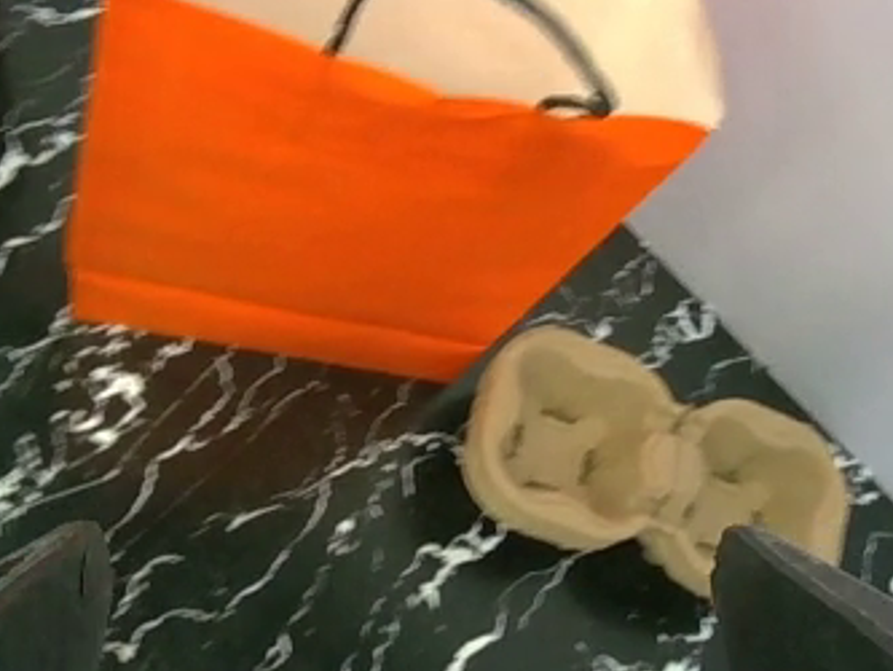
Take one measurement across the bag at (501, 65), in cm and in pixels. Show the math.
Real size ~ 21.0 cm
Edge pixels: (105, 10), (716, 95)
Apparent size = sqrt((716 - 105)**2 + (95 - 10)**2) = 617 px
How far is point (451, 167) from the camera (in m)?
0.380
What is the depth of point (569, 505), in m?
0.530
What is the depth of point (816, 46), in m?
0.519
